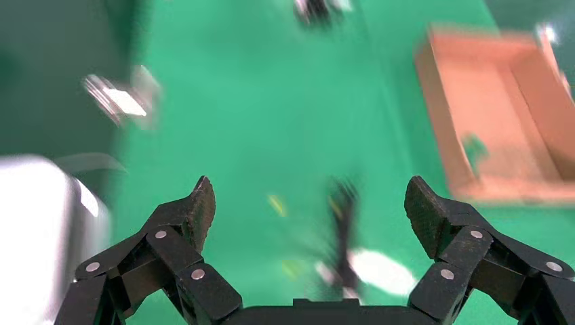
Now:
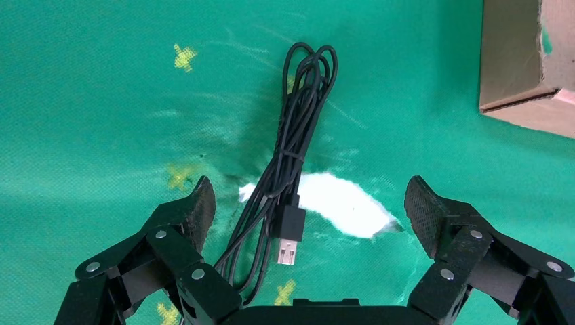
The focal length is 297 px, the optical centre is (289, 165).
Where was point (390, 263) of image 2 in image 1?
hidden
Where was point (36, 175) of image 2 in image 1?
hidden
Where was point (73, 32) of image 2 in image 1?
[219, 201]
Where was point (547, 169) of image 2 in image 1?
[507, 221]
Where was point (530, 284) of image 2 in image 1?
on the gripper
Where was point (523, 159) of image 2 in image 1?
[487, 218]
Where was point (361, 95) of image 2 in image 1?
[369, 201]
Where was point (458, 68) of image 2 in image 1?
[424, 171]
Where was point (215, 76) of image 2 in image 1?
[288, 208]
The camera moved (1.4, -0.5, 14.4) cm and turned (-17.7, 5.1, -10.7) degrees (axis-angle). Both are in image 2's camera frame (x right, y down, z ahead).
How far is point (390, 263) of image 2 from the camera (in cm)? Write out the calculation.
Match in image 1: hidden, so can't triangulate
Depth by eye ≈ 18.6 cm
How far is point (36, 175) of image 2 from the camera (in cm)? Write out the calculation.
Match in image 1: hidden, so can't triangulate
Depth by eye ≈ 14.0 cm
